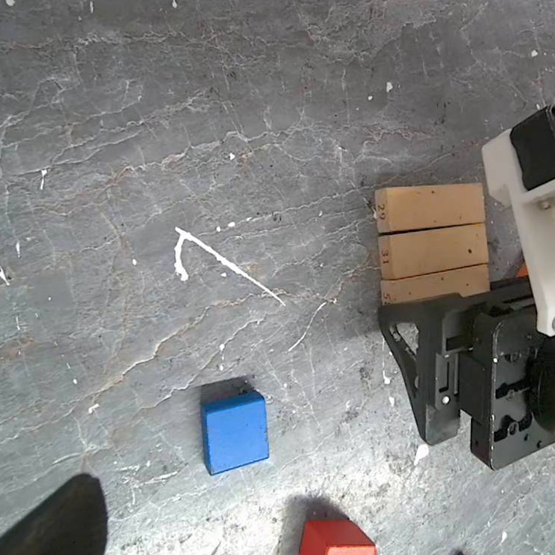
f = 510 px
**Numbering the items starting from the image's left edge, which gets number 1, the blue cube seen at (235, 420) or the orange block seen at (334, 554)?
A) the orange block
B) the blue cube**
B

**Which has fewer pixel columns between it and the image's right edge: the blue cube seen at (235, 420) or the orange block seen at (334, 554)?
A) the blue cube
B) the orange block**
B

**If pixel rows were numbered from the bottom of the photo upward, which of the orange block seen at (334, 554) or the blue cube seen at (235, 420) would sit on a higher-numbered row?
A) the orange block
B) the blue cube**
B

